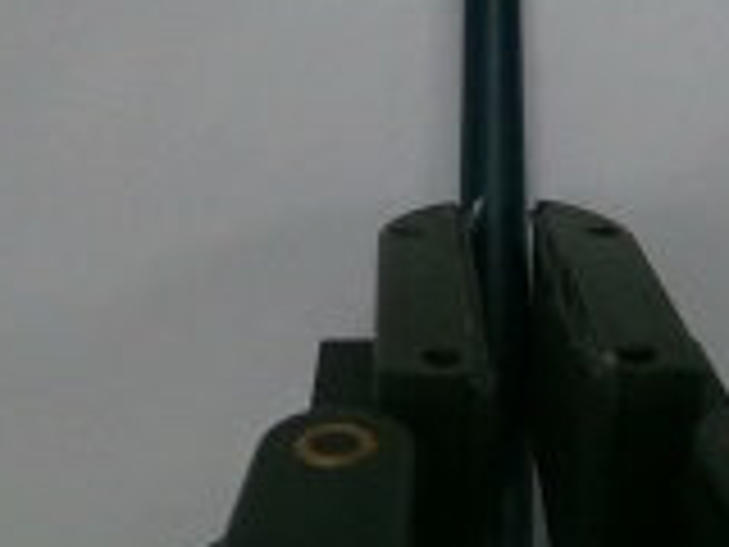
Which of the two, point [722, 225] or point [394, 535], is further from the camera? point [722, 225]
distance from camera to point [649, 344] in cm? 7.4 cm
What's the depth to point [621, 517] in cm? 7.7 cm
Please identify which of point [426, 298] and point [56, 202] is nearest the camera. point [426, 298]
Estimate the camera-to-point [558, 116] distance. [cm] 11.1 cm
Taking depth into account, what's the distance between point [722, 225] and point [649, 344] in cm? 4.1 cm
